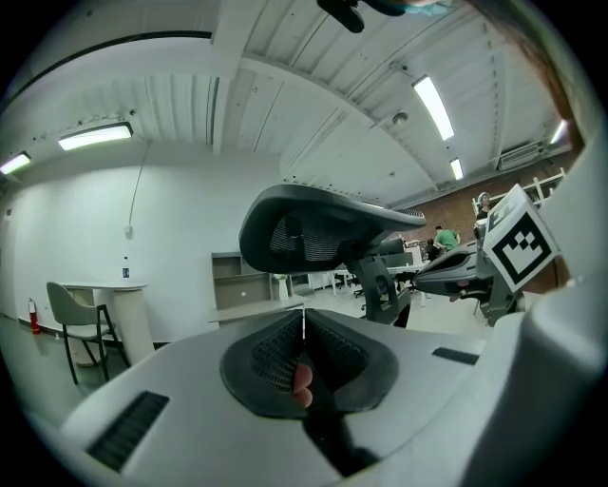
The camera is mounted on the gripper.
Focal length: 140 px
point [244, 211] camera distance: 5.6 ft.
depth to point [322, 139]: 6.3 ft.
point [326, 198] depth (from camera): 0.4 ft.
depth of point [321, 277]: 17.3 ft.
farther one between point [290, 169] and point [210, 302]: Point [290, 169].
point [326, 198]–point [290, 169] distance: 9.4 ft.
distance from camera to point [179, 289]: 3.8 ft.
